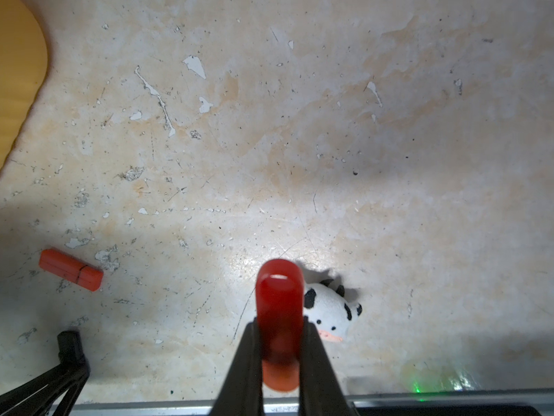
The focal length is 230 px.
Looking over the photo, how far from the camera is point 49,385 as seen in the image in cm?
20.1

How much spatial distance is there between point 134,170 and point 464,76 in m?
0.28

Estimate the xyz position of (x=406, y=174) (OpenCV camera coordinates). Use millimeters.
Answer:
(107, -26, 194)

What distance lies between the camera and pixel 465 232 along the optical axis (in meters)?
0.20

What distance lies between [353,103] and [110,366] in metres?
0.33

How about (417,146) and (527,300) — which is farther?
(527,300)

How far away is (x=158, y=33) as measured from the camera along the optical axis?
7.07 inches

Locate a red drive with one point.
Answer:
[280, 295]

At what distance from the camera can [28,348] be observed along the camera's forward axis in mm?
237

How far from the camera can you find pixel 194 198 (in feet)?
0.67

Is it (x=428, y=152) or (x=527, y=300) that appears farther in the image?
(x=527, y=300)

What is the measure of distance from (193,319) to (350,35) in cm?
26.5

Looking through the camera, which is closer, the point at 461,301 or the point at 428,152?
the point at 428,152

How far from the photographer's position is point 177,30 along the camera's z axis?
0.18 meters

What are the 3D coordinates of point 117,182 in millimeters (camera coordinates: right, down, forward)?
(-140, -21, 202)

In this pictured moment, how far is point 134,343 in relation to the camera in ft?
0.76

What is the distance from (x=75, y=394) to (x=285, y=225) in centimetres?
25.3

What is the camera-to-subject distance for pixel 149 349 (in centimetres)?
23.3
